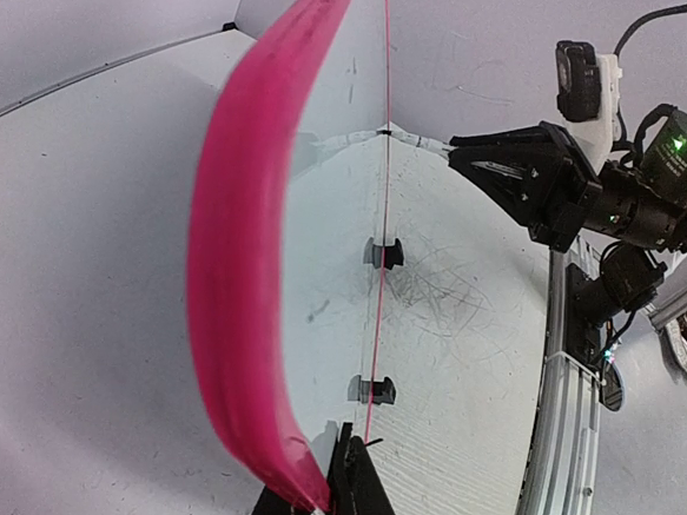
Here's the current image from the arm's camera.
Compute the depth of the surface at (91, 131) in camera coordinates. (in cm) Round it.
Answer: Approximately 38 centimeters.
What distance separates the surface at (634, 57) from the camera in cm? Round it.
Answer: Approximately 45 centimeters.
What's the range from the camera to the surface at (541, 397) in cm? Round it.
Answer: Approximately 42 centimeters.
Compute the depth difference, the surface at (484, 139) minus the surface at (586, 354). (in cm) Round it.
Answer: Approximately -20 centimeters.
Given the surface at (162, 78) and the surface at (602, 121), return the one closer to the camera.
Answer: The surface at (602, 121).
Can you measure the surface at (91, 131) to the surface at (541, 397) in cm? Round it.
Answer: Approximately 61 centimeters.
